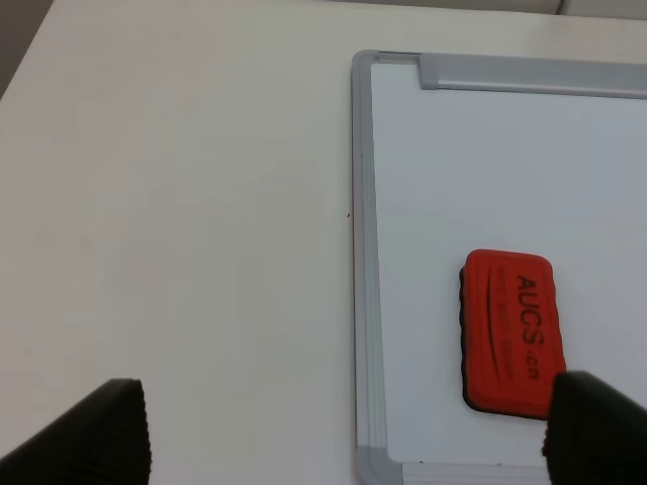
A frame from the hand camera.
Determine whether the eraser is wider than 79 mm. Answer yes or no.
no
